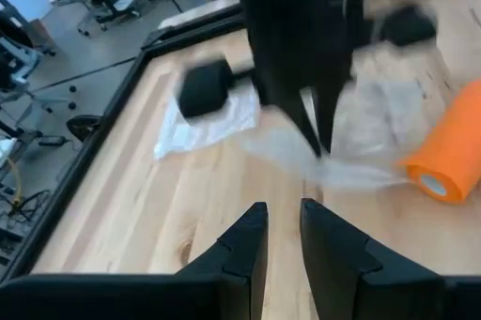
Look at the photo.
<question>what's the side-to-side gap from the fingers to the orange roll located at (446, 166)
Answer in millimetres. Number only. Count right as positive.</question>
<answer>128</answer>
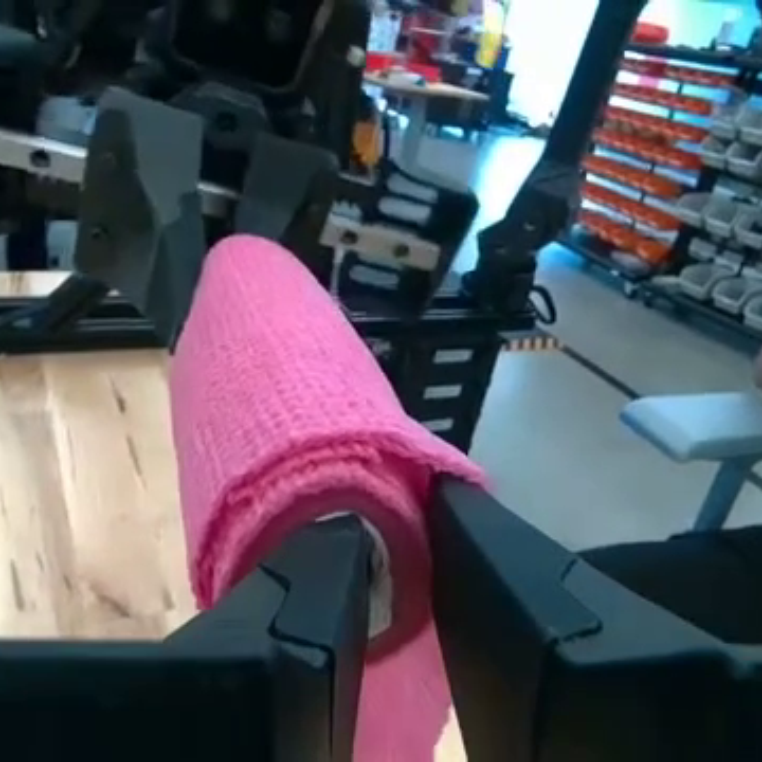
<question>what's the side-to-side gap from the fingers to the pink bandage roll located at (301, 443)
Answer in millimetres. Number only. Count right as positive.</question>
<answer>-15</answer>
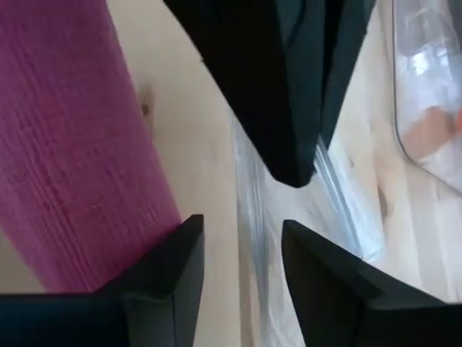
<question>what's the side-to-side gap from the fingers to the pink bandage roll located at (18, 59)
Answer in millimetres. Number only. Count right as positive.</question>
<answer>-59</answer>
